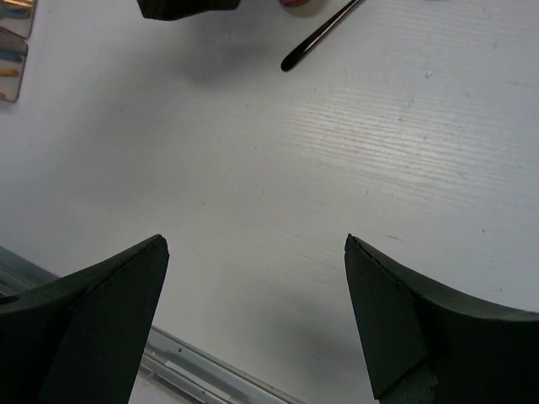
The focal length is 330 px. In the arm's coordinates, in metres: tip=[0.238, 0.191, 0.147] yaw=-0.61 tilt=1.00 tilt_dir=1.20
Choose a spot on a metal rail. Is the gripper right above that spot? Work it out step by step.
Metal rail: pixel (193, 366)
Where the gripper would land: (317, 237)
Offset right in the image ≈ -0.122 m
Offset up in the image ≈ -0.126 m
Image right, in the arm's axes = (cos(yaw), sin(yaw)) = (cos(-0.61), sin(-0.61)) = (0.820, -0.573)
Image up, in the arm's axes = (-sin(yaw), cos(yaw)) = (0.573, 0.820)
Move = offset right × image right + offset up × image up = -0.122 × (0.820, -0.573) + (-0.126) × (0.573, 0.820) = (-0.172, -0.033) m
Goal = tip + move = (0.238, 0.191) + (-0.172, -0.033) = (0.066, 0.158) m
Length of the move = √((-0.172)² + (-0.033)²) = 0.175 m
Lined up (within 0.02 m)? 0.175 ≥ 0.02, so no
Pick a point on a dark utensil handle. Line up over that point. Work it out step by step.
Dark utensil handle: pixel (319, 36)
Where the gripper would land: (317, 237)
Offset right in the image ≈ 0.003 m
Offset up in the image ≈ 0.170 m
Image right, in the arm's axes = (cos(yaw), sin(yaw)) = (cos(-0.61), sin(-0.61)) = (0.820, -0.573)
Image up, in the arm's axes = (-sin(yaw), cos(yaw)) = (0.573, 0.820)
Move = offset right × image right + offset up × image up = 0.003 × (0.820, -0.573) + 0.170 × (0.573, 0.820) = (0.100, 0.138) m
Goal = tip + move = (0.238, 0.191) + (0.100, 0.138) = (0.338, 0.329) m
Length of the move = √(0.100² + 0.138²) = 0.170 m
Lined up before moving (within 0.02 m)? 0.170 ≥ 0.02, so no
